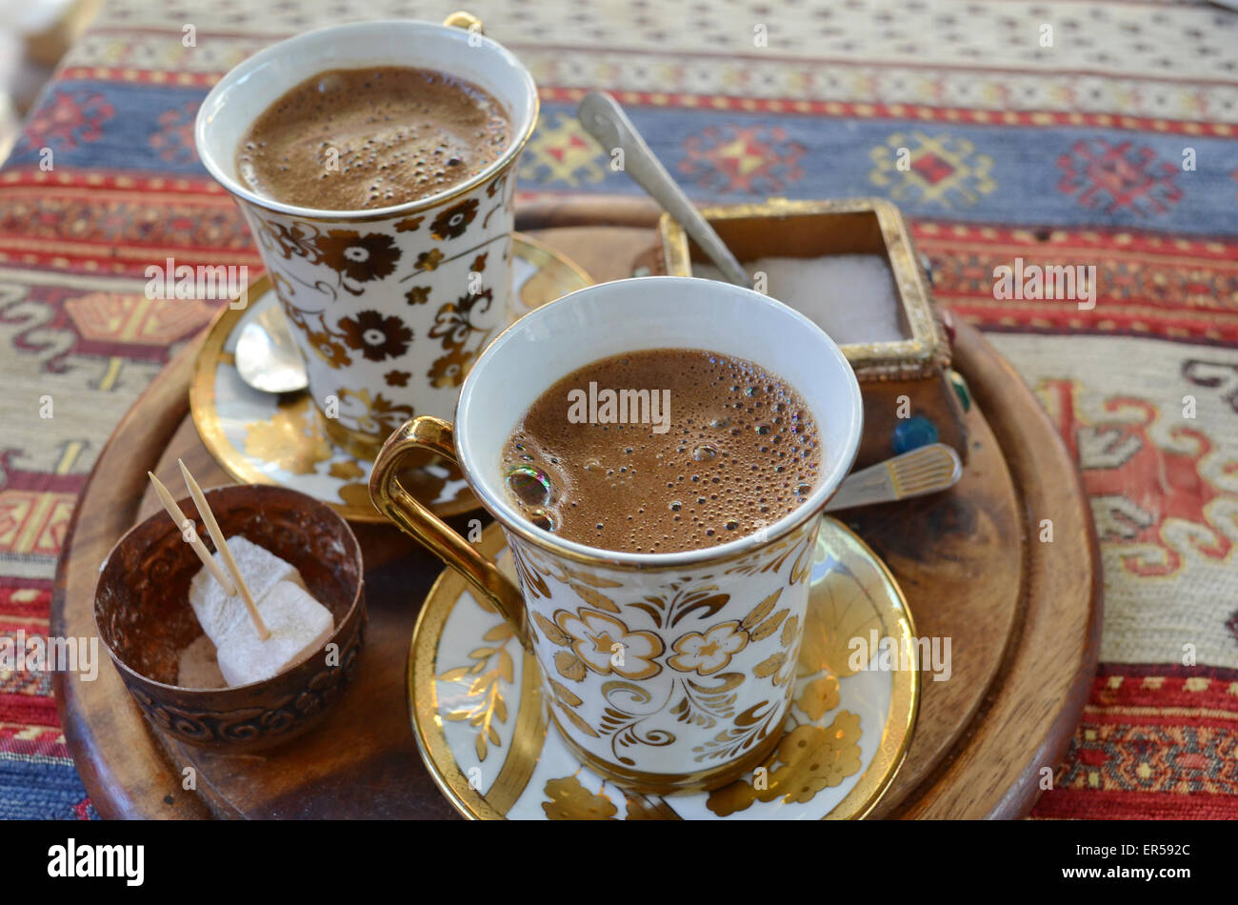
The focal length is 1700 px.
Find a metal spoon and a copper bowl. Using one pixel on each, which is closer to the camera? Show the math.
Metal spoon: pixel (655, 178), depth ≈ 45.5 cm
Copper bowl: pixel (171, 623), depth ≈ 41.1 cm
Comparison: 41.1 < 45.5
Answer: copper bowl
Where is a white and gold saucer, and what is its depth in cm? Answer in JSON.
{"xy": [556, 785], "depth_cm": 38.3}
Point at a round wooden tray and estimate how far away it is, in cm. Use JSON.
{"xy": [371, 734], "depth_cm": 39.8}
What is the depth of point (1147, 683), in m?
0.438
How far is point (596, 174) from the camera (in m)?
0.631
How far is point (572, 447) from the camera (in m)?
0.367
